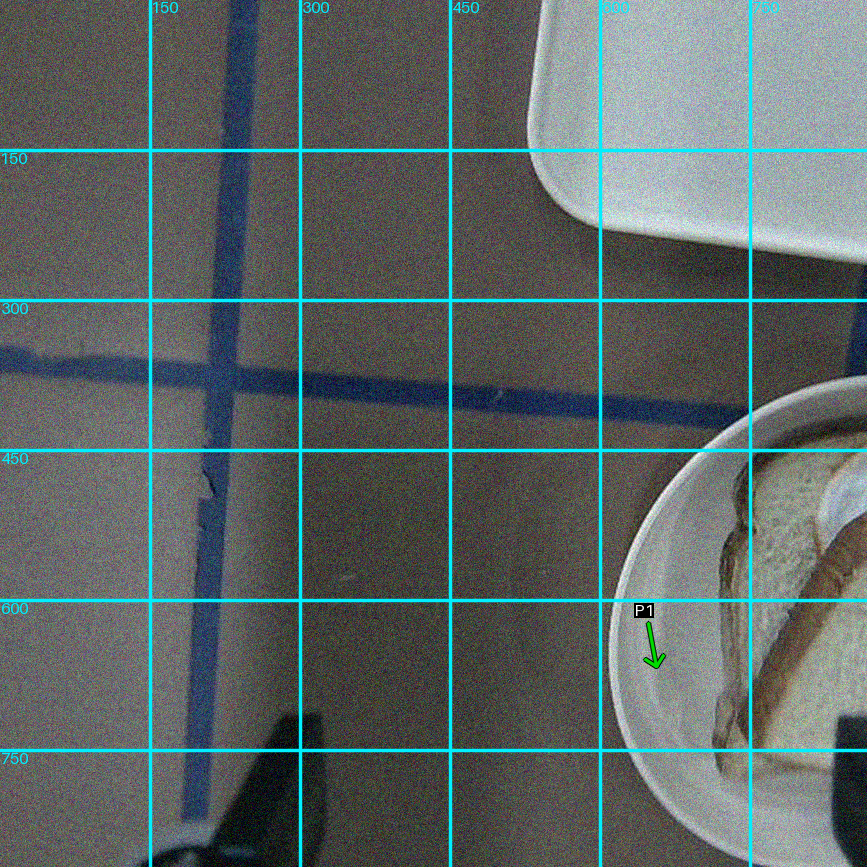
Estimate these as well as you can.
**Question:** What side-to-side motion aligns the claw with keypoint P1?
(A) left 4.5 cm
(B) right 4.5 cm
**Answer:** (B) right 4.5 cm

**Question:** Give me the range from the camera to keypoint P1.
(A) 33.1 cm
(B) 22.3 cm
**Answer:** (A) 33.1 cm

